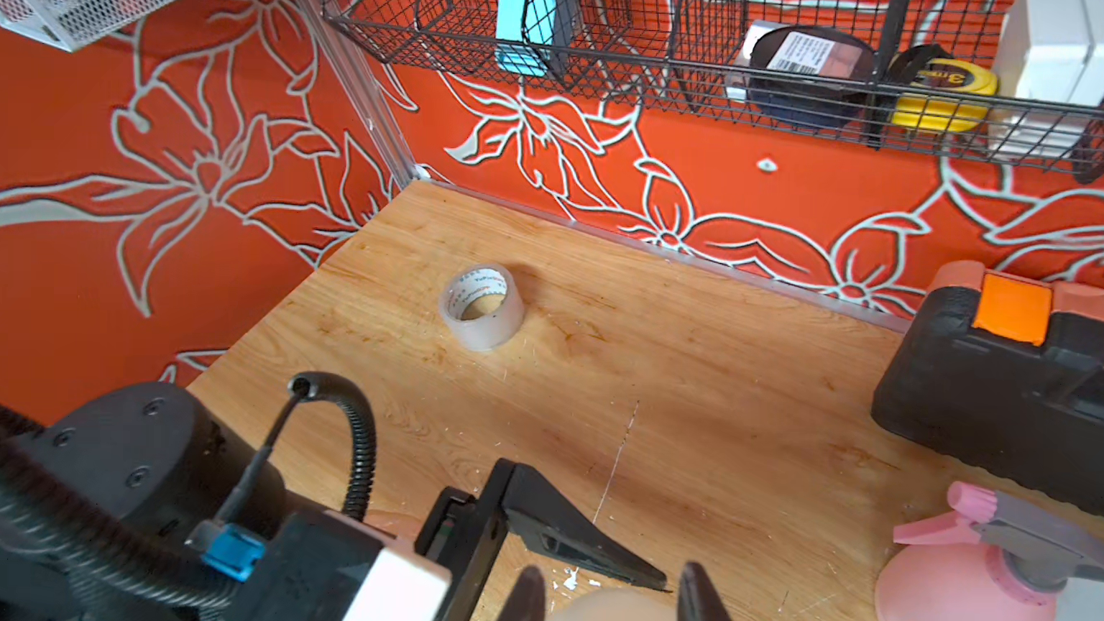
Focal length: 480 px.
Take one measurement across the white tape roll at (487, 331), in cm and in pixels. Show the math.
Real size ≈ 10.4 cm
Edges: (462, 273), (504, 341)
Size in pixels = √((504 - 462)² + (341 - 273)²) = 80 px
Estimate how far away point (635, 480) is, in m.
0.463
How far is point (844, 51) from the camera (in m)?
0.315
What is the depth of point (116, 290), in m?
0.578
